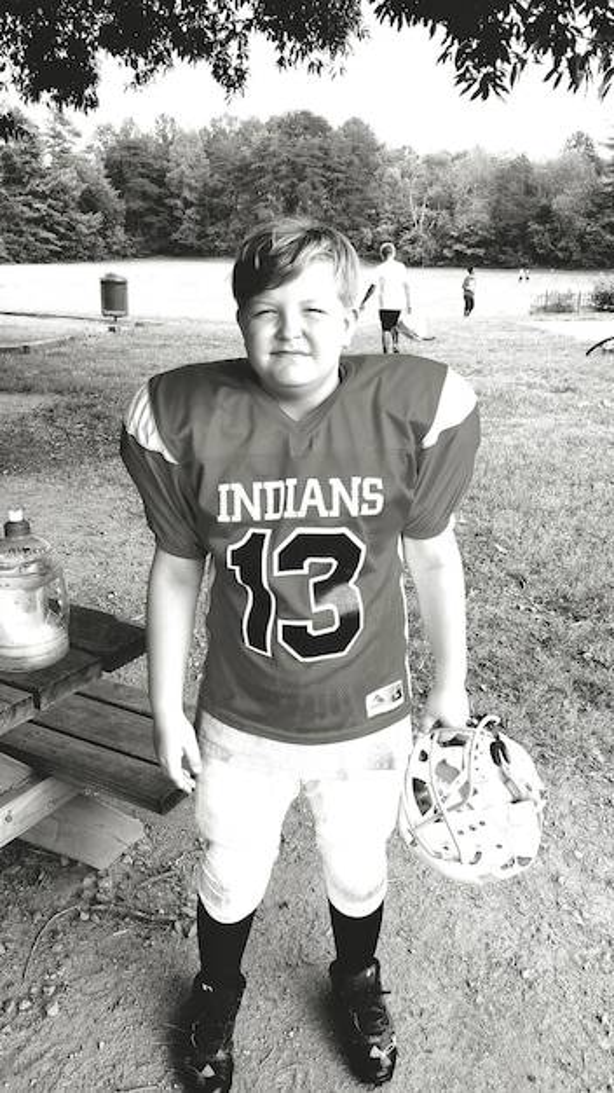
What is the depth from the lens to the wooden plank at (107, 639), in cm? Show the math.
Edge pixels: (69, 623), (144, 653)
Actual size parallel to the image plane ≈ 19.1 cm
Size in the image = sqrt((144 - 69)^2 + (653 - 623)^2) = 81 px
Focal length ≈ 910 px
Distance = focal length * actual size / size in the image = 910 * 19.1 / 81 = 214.6 cm
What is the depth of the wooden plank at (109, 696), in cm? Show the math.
Edge pixels: (78, 689), (150, 712)
Actual size parallel to the image plane ≈ 21.9 cm
Size in the image = sqrt((150 - 78)^2 + (712 - 689)^2) = 76 px
Distance = focal length * actual size / size in the image = 910 * 21.9 / 76 = 262.2 cm
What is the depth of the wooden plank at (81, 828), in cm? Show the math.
Edge pixels: (20, 839), (143, 831)
Actual size parallel to the image plane ≈ 34.6 cm
Size in the image = sqrt((143 - 20)^2 + (839 - 831)^2) = 123 px
Distance = focal length * actual size / size in the image = 910 * 34.6 / 123 = 256.0 cm
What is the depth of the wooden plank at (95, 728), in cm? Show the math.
Edge pixels: (33, 719), (155, 760)
Actual size parallel to the image plane ≈ 35.4 cm
Size in the image = sqrt((155 - 33)^2 + (760 - 719)^2) = 129 px
Distance = focal length * actual size / size in the image = 910 * 35.4 / 129 = 249.7 cm
